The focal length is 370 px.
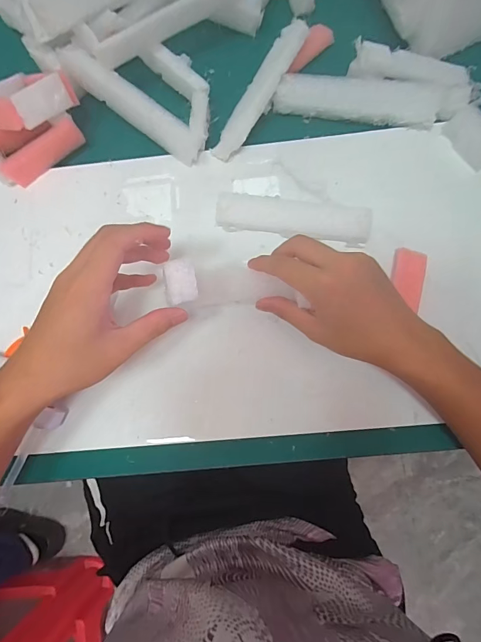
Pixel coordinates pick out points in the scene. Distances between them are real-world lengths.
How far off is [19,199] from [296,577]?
50.0 centimetres

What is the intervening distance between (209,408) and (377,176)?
0.29 m

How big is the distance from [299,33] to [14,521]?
4.025 feet

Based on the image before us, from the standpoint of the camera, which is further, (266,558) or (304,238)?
(266,558)

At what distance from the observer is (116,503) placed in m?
0.49

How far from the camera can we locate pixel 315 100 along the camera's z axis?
38.7 cm

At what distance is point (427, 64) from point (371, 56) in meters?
0.07

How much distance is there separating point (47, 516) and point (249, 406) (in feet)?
3.47

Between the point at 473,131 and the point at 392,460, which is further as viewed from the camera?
the point at 392,460

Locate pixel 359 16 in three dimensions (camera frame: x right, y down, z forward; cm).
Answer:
(13.2, -33.9, 41.2)

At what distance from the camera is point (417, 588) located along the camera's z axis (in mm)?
984

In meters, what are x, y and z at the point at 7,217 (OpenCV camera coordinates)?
(-0.253, -0.112, 0.402)

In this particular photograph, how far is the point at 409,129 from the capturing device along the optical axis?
1.265 feet

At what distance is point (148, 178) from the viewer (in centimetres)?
40.2

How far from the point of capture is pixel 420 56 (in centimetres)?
38.8

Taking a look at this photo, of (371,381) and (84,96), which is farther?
(84,96)

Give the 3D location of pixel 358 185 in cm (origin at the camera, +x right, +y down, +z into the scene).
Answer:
(12.1, -13.9, 38.1)

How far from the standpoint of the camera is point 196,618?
30.5cm

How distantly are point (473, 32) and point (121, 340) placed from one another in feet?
1.58

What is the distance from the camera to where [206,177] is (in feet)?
1.29

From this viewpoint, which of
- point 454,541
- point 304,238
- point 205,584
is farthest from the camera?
point 454,541

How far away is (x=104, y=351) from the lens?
0.863ft

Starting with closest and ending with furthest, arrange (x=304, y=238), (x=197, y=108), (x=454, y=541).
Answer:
(x=304, y=238)
(x=197, y=108)
(x=454, y=541)
